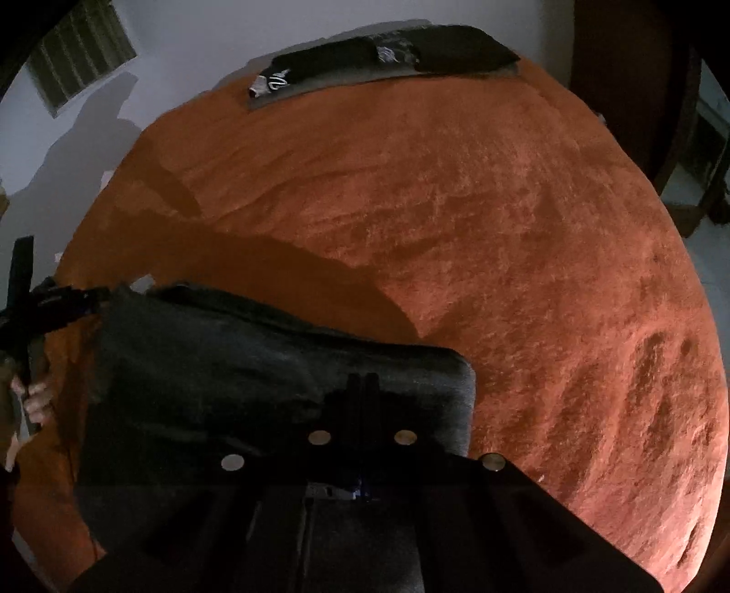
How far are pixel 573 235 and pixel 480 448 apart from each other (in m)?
0.188

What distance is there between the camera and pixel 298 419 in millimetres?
143

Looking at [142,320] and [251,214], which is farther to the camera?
[251,214]

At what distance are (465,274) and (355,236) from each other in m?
0.097

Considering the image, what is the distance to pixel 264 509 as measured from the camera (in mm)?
52

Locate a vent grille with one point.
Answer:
[78, 50]

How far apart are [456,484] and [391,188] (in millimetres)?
250

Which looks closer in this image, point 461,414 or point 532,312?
point 461,414

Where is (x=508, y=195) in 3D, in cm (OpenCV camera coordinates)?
(13.3, -10.3, 22.0)

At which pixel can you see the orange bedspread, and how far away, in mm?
[456, 205], 227 mm

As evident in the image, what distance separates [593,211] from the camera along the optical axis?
19.1 centimetres

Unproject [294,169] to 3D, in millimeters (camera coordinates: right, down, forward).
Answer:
(-85, -168, 304)

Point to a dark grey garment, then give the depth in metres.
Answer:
(237, 365), 0.161 metres

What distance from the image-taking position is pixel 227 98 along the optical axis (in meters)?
0.590

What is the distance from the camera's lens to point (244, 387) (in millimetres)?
154

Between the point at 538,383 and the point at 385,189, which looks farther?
the point at 385,189

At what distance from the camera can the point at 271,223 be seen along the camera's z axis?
0.266 m

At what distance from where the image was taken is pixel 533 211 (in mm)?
207

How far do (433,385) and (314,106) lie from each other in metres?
0.471

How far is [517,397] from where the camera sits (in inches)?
5.97
